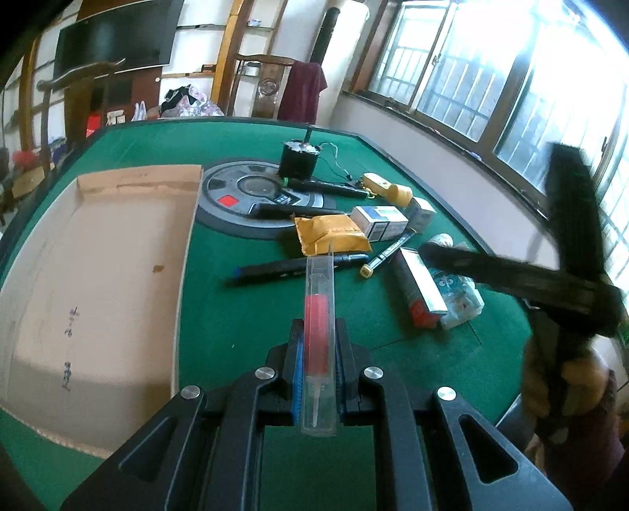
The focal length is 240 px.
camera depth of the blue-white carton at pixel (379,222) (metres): 0.274
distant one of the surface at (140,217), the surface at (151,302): surface at (140,217)
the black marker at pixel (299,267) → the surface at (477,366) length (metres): 0.217
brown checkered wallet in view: No
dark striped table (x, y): Not in the image
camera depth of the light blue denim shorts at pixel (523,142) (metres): No light blue denim shorts in this image
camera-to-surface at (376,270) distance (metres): 0.262
